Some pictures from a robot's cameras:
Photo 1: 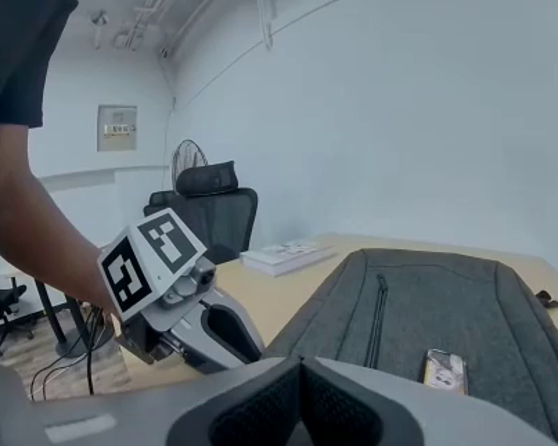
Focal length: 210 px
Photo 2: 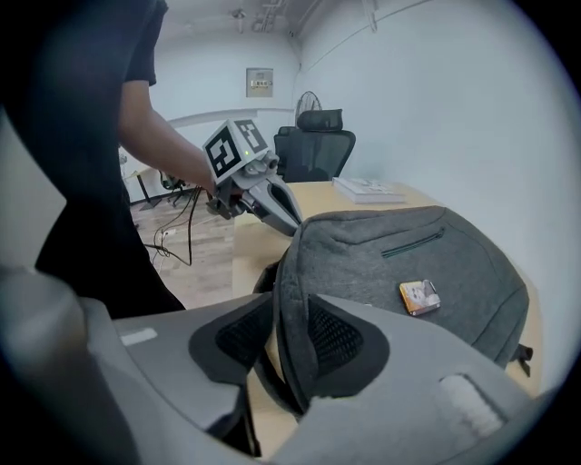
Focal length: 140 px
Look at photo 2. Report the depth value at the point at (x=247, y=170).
Looks like 17.1 centimeters.
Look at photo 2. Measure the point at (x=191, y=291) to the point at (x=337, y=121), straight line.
It's about 152.7 centimeters.
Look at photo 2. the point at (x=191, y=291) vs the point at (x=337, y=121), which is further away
The point at (x=191, y=291) lies farther out.
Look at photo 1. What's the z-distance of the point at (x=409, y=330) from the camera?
19.2 centimeters.
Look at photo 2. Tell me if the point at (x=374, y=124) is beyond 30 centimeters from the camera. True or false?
true
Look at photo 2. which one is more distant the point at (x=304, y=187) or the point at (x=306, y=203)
The point at (x=304, y=187), I'd say.
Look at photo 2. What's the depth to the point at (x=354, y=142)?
67.8 centimeters, roughly.
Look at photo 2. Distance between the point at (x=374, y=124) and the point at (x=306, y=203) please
About 98.1 centimeters apart.
